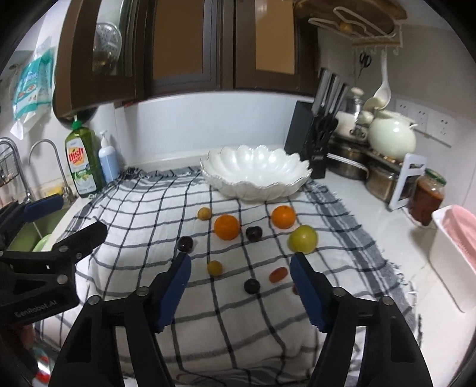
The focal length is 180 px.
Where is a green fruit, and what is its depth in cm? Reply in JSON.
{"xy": [303, 239], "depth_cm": 26.8}
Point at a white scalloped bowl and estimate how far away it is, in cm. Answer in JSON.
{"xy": [245, 172], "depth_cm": 54.5}
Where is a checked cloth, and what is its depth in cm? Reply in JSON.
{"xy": [227, 336], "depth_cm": 17.5}
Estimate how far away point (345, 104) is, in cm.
48.0
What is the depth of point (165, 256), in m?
0.279
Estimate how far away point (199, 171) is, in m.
0.571
